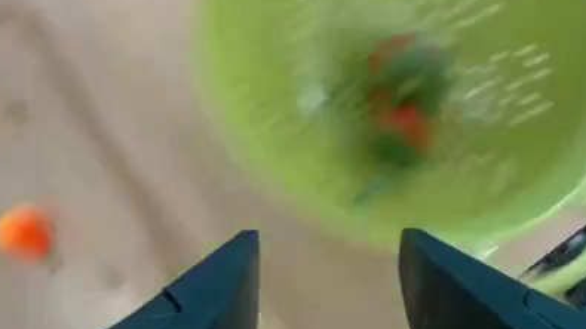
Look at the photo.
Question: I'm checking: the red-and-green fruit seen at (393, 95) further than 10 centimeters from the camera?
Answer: Yes.

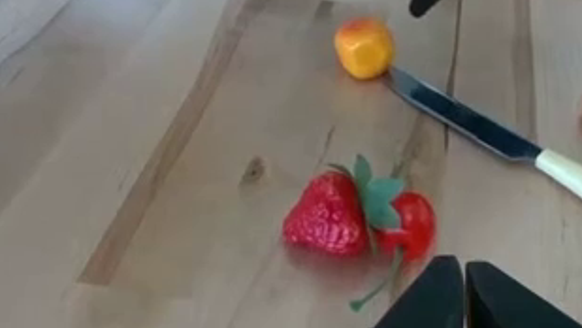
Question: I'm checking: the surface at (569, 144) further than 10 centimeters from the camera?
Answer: Yes.

